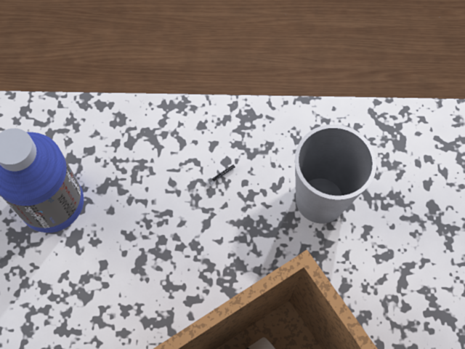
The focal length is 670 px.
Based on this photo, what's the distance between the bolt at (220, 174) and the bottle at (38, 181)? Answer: about 17.3 cm
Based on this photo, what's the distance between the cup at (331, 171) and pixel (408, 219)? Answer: about 8.4 cm
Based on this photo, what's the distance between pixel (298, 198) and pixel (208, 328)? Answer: about 16.8 cm
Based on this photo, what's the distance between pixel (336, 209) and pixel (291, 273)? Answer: about 10.5 cm
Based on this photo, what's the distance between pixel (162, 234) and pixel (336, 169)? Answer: about 16.8 cm
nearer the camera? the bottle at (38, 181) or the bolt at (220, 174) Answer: the bottle
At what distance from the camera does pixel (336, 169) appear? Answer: about 59.9 cm
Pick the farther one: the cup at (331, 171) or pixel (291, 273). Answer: the cup at (331, 171)
